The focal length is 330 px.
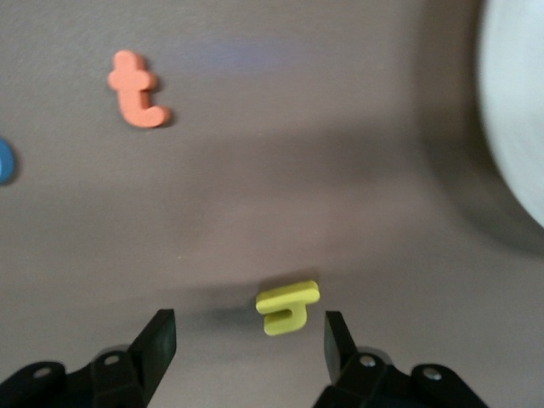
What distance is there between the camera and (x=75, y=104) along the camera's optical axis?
0.470 ft

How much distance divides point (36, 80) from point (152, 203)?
0.071m

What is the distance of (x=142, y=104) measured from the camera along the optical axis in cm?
13.8

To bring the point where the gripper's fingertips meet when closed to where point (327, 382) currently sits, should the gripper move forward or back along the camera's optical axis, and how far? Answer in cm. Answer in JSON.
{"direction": "forward", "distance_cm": 2.9}

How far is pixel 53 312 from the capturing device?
178 millimetres

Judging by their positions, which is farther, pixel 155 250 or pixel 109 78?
pixel 155 250

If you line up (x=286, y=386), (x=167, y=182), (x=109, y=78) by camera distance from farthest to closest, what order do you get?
(x=286, y=386) → (x=167, y=182) → (x=109, y=78)

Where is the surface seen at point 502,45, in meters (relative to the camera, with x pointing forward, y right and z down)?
(0.125, 0.087, -0.061)

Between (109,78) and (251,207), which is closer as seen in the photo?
(109,78)

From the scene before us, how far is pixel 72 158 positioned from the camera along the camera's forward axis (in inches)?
5.95

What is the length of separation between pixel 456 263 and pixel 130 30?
0.186 meters

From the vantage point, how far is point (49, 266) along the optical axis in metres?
0.169

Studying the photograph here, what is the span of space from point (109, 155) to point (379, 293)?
0.494 ft

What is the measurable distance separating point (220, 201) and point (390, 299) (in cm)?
10.3

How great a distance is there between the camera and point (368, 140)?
0.148 meters

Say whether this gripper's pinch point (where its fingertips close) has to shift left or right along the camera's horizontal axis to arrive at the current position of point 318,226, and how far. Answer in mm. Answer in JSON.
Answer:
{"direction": "right", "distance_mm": 32}

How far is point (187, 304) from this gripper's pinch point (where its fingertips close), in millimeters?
38

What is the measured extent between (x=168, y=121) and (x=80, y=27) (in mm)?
50

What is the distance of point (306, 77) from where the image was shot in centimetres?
14.0

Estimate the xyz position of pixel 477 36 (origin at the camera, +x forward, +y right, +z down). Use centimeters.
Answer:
(13.4, 8.4, -6.9)

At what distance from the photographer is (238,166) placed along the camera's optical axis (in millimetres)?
152

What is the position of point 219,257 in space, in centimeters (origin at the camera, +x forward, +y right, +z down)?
(16.7, -2.8, 2.6)

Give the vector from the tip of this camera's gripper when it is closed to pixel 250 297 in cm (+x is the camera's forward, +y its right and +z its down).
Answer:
(1.1, -0.2, -1.1)

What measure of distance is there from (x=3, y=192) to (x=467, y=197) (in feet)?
0.728

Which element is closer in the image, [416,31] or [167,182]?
[416,31]

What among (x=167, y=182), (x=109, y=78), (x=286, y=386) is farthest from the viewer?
(x=286, y=386)

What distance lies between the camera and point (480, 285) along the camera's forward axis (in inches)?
6.73
